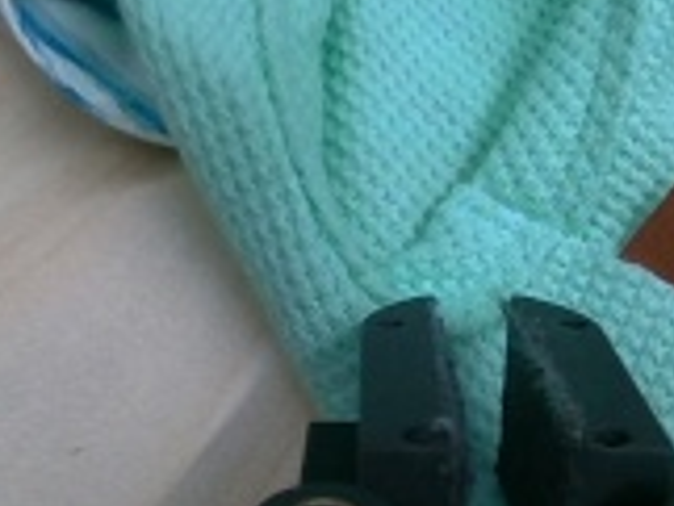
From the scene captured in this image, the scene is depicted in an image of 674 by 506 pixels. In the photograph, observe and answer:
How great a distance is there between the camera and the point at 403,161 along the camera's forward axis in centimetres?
10.6

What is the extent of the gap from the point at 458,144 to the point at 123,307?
0.156 feet

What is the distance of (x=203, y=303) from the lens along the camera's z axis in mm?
119

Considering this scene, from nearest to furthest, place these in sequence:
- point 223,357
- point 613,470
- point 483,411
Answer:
point 613,470 → point 483,411 → point 223,357

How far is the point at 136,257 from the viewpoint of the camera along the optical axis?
0.122m

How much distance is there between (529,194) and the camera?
10.4 cm

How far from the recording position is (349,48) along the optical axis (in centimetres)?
11.2

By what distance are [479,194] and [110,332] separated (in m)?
0.050

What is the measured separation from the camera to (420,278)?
0.324 feet

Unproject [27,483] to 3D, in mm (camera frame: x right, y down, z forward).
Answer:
(-37, 28, 109)

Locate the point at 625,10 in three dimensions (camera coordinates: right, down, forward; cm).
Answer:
(3.6, -3.0, 11.3)

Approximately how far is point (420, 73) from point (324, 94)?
0.042 feet

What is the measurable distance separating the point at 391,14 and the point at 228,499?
0.064 metres

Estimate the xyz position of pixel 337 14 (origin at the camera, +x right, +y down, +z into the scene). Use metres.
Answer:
(0.000, -0.029, 0.114)

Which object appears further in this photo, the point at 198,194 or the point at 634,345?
the point at 198,194

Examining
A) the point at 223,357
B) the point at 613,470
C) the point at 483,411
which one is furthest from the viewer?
the point at 223,357

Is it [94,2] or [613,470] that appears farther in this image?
[94,2]

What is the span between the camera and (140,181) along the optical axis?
0.127 metres

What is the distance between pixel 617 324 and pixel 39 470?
7.0 centimetres

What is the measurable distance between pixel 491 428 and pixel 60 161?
7.1 cm

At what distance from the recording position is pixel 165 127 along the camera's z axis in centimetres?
10.4

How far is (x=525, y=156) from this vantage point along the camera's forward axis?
0.105 meters
